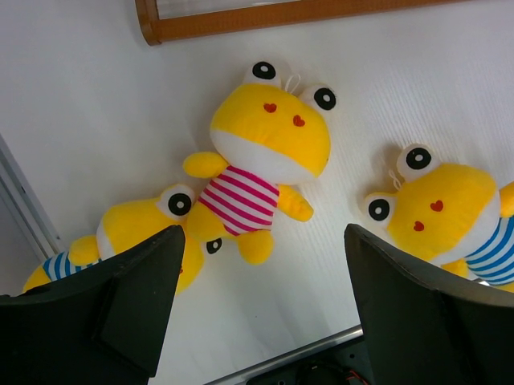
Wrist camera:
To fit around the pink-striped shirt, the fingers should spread 3.0 in.
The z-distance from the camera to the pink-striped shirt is 12.2 in.
